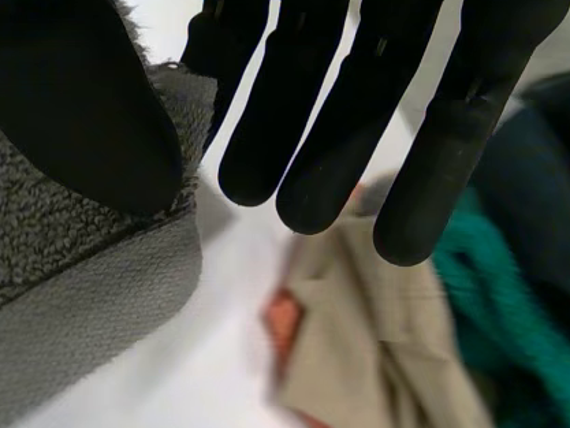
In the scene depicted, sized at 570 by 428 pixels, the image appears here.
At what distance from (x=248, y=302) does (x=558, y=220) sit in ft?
0.479

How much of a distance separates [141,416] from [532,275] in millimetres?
161

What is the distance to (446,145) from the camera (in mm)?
126

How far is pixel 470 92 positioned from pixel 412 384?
15.9cm

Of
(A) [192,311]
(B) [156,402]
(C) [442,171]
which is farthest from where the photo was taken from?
(A) [192,311]

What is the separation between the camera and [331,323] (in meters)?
0.256

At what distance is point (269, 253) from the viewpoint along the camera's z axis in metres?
0.310

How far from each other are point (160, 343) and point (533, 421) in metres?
0.171

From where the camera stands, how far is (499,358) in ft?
0.824

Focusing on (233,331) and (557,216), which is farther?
(233,331)

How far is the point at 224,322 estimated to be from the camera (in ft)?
0.847

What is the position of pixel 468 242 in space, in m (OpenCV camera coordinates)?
(0.075, 0.012, 0.229)

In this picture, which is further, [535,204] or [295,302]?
[295,302]

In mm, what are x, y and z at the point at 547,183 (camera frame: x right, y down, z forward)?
(104, -12, 224)

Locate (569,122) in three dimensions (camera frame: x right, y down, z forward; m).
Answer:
(0.122, -0.039, 0.243)

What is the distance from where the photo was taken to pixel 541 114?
0.252m

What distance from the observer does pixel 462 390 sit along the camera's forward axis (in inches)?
9.31

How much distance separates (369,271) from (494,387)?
0.083 m

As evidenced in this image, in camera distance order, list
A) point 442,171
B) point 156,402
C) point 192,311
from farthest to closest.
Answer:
point 192,311, point 156,402, point 442,171

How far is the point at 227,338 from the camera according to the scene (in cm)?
25.5

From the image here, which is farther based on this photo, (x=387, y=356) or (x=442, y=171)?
(x=387, y=356)

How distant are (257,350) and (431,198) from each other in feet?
0.551

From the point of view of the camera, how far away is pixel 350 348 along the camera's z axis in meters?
0.249
